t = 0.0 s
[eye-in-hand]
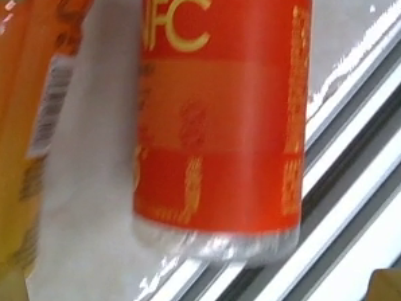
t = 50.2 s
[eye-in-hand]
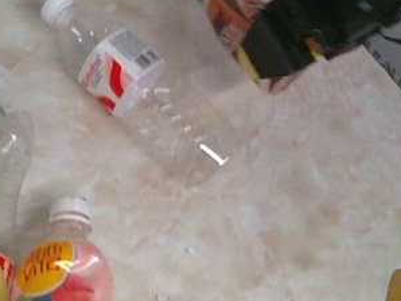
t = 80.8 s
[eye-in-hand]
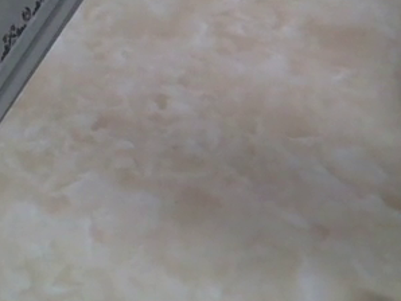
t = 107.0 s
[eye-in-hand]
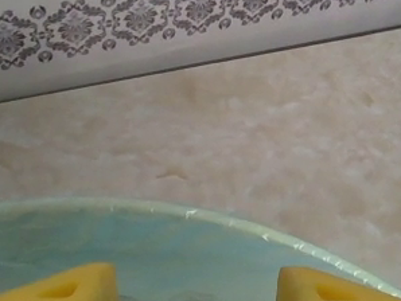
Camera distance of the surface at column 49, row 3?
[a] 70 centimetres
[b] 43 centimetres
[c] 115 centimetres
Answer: b
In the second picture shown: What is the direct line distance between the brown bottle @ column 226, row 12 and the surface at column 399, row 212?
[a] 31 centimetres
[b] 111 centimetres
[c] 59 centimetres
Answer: a
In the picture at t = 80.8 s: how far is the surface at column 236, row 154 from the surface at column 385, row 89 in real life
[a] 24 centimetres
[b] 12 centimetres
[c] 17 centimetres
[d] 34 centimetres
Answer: b
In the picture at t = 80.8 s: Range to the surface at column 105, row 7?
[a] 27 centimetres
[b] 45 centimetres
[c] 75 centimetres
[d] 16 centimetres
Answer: b
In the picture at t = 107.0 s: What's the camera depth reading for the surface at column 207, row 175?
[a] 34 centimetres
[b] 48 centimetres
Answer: b
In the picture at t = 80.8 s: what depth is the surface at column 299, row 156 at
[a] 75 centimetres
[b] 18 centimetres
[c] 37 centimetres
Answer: c
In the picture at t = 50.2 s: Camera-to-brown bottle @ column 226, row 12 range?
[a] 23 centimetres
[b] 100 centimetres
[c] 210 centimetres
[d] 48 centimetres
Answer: d
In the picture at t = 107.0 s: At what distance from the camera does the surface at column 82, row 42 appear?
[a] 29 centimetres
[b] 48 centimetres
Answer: b
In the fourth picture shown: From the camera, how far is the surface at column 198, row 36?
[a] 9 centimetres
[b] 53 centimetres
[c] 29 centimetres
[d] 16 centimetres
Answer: b
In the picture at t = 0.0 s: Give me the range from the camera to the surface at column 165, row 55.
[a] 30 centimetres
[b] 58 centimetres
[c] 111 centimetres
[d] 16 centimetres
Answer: d
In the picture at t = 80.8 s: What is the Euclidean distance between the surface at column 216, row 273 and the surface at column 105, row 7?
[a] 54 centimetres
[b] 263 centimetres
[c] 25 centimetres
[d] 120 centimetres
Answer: c
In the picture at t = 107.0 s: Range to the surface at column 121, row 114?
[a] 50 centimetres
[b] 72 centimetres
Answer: a
